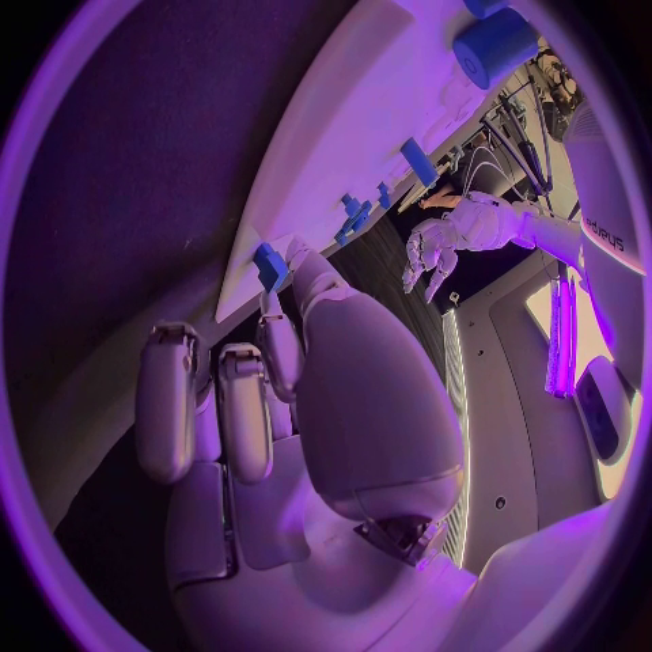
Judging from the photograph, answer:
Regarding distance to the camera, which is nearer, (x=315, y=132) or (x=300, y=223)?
(x=315, y=132)

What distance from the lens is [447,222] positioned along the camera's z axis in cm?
31.2

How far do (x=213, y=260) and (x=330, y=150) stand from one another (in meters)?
0.081

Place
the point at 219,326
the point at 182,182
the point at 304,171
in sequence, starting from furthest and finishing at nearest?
the point at 219,326 > the point at 304,171 > the point at 182,182

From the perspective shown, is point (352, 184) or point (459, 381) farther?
point (459, 381)

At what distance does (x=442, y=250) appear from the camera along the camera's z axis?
322 mm

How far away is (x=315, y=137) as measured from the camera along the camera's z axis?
54 mm

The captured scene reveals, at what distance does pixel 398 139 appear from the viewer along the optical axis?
9.6cm

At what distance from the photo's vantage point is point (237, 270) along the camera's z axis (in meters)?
0.124

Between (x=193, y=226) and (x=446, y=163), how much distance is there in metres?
1.851

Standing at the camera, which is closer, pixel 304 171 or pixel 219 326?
pixel 304 171

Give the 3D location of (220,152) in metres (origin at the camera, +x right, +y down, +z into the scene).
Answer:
(-0.036, -0.050, 0.048)

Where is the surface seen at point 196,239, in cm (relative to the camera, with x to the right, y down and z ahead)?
(-6.0, -3.3, 7.1)

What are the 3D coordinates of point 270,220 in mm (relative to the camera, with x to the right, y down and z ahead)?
(-25, -41, 82)

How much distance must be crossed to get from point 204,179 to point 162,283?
0.046m

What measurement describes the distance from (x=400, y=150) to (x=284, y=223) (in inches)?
4.50

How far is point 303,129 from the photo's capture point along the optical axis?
0.053 metres

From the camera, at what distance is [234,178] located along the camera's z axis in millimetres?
64

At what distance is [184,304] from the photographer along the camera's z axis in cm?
9.9

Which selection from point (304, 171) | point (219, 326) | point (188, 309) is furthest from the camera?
point (219, 326)

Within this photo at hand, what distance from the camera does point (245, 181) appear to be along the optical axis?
0.231ft

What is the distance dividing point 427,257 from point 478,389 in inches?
72.25
